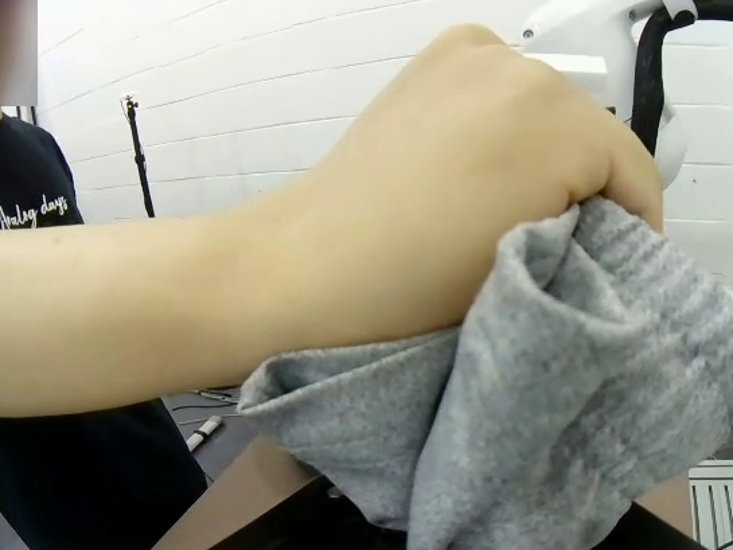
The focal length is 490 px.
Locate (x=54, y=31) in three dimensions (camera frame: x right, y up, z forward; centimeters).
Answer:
(-188.8, 145.0, 222.7)

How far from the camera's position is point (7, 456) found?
1.199 feet

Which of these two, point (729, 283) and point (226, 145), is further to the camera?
point (226, 145)

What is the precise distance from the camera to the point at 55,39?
224.2 cm

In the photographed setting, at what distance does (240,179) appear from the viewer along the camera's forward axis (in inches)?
81.62

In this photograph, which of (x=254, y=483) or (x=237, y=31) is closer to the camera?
(x=254, y=483)

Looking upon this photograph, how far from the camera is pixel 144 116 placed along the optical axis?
217.3 centimetres

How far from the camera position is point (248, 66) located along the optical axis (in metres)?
1.854

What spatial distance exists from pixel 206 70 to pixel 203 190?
1.845ft

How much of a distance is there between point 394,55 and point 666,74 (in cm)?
95.7

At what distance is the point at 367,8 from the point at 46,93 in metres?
2.201

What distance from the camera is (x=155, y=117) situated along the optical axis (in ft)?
7.052

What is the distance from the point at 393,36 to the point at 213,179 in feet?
3.446

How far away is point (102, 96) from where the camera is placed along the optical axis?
7.371 ft

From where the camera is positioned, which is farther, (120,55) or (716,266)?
(120,55)

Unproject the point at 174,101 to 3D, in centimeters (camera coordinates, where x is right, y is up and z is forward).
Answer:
(-91.0, 81.3, 206.8)

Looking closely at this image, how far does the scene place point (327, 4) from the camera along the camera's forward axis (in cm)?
163.4

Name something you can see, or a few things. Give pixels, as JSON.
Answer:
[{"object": "grey fabric", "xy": [593, 381]}]
